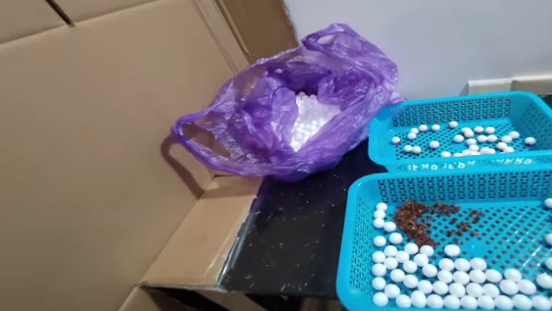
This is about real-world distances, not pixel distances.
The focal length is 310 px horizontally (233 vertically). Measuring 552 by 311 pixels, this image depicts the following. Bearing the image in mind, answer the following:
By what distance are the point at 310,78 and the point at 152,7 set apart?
287 millimetres

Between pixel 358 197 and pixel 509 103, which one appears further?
pixel 509 103

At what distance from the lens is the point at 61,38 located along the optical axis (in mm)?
399

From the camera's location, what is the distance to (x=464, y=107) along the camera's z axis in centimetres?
50.6

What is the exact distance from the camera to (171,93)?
518 millimetres

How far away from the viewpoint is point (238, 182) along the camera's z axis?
574mm

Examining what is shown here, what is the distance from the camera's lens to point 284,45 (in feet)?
1.944

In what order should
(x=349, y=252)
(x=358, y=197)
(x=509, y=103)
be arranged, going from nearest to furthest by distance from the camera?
(x=349, y=252) → (x=358, y=197) → (x=509, y=103)

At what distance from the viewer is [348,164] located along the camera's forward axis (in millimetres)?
549

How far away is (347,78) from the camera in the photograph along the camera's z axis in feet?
1.802

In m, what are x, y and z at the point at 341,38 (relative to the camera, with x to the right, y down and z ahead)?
(0.122, -0.295, 0.565)

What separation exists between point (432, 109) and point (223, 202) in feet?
1.378

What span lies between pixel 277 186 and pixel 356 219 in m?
0.199

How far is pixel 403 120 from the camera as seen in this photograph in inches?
21.44

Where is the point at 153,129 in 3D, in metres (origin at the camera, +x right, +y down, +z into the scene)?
(-0.166, -0.051, 0.494)

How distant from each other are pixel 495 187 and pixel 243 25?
1.832 ft

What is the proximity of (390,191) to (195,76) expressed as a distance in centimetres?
40.9

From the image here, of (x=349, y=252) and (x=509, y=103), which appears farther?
(x=509, y=103)

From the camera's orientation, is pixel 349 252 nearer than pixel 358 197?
Yes

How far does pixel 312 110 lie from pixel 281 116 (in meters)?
0.146

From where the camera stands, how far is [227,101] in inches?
21.33

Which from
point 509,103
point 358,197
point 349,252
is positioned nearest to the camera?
point 349,252

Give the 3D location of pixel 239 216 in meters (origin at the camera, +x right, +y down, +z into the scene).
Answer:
(-0.050, 0.119, 0.504)
